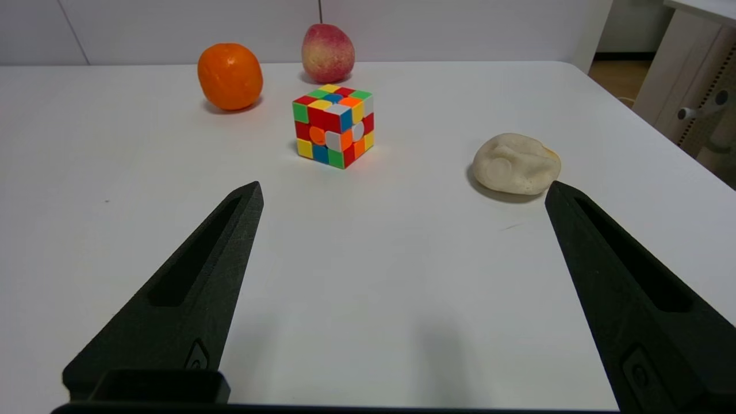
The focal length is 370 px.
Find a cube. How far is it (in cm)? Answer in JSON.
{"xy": [333, 111], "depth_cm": 33.0}
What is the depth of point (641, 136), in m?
0.402
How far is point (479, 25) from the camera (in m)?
0.561
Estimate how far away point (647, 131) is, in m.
0.410
